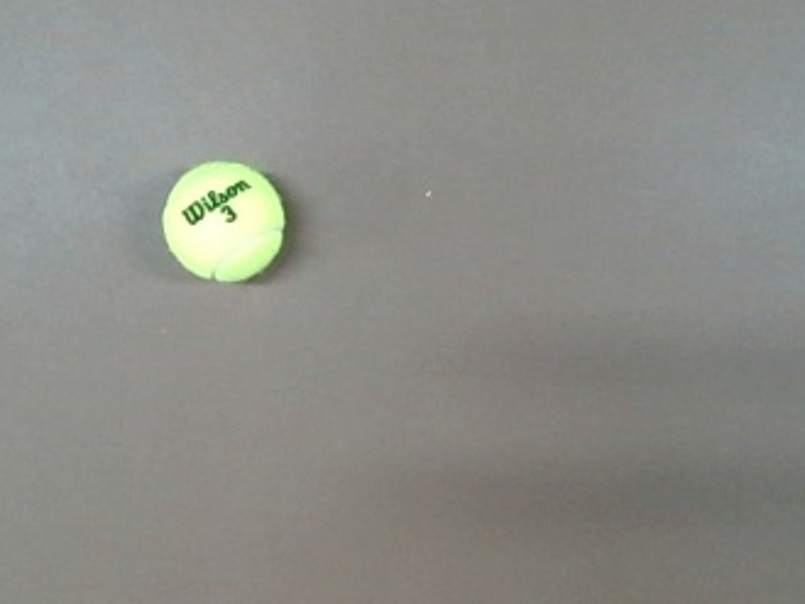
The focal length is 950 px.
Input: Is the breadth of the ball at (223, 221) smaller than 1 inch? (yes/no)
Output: no
